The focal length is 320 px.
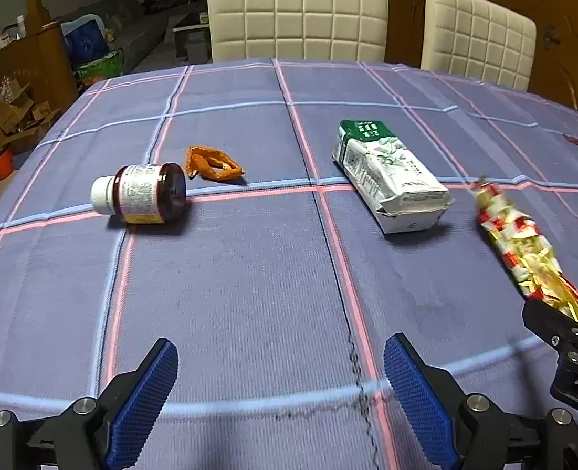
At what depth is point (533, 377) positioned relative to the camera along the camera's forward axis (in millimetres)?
153

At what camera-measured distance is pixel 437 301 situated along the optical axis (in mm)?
195

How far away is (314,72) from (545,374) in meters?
0.493

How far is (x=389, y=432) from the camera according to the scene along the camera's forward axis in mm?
139

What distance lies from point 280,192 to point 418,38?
199.2 centimetres

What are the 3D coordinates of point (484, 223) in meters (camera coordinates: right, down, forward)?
(0.156, -0.011, 0.224)

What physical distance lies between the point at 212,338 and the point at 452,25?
2.743ft

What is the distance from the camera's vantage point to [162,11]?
410.9 centimetres

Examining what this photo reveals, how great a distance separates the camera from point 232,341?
17.4 cm

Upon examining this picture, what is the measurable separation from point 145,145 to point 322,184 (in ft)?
0.644

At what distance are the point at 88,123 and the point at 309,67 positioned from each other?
1.173 feet

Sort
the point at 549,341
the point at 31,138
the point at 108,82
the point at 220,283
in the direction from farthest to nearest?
the point at 31,138, the point at 108,82, the point at 220,283, the point at 549,341

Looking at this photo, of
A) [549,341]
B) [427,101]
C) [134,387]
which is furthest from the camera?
[427,101]

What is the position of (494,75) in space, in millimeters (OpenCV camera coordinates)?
(572, -452, 685)

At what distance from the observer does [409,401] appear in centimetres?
8.6

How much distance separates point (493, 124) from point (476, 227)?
27.4 centimetres

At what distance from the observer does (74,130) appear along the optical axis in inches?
13.99

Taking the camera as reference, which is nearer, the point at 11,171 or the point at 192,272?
the point at 192,272

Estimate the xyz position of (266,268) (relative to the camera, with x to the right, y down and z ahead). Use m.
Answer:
(-0.014, 0.022, 0.210)

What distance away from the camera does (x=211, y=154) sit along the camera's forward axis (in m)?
0.279

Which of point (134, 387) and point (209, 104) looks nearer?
point (134, 387)

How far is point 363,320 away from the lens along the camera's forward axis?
18.6 cm
